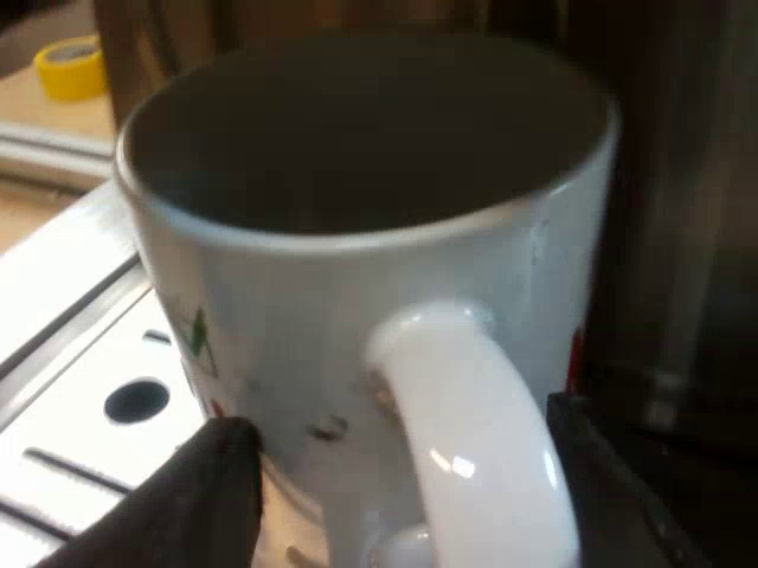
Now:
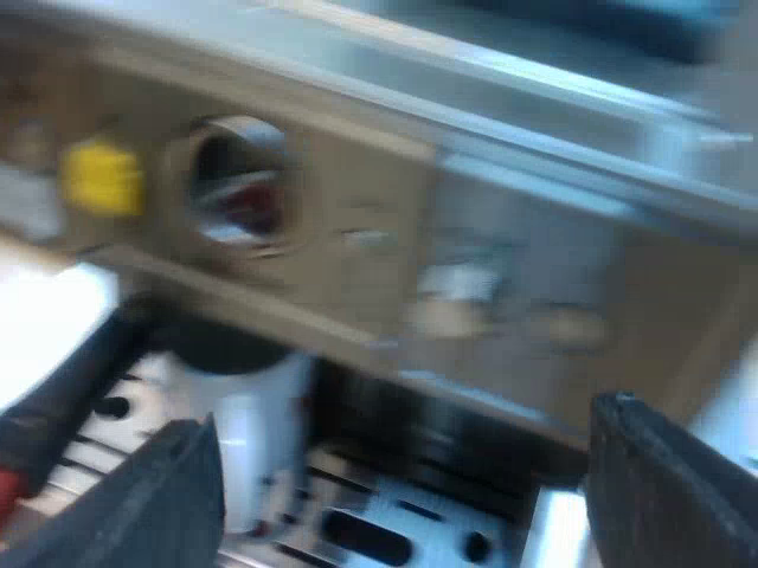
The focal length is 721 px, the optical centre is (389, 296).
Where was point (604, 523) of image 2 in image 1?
on the gripper
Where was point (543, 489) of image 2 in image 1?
out of view
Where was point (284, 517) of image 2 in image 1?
out of view
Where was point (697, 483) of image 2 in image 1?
on the gripper
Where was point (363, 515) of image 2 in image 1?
out of view
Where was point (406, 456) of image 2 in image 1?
out of view
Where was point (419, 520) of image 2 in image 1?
out of view
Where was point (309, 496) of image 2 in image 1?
out of view
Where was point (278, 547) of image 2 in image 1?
out of view
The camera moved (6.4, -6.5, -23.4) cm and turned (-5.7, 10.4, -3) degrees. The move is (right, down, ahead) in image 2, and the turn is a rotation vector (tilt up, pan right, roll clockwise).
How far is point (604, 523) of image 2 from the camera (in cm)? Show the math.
Same point in image 1: it moves with the camera, so can't triangulate
Depth ≈ 10.7 cm
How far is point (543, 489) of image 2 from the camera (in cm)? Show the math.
Same point in image 1: out of view, so can't triangulate
Depth ≈ 43.1 cm
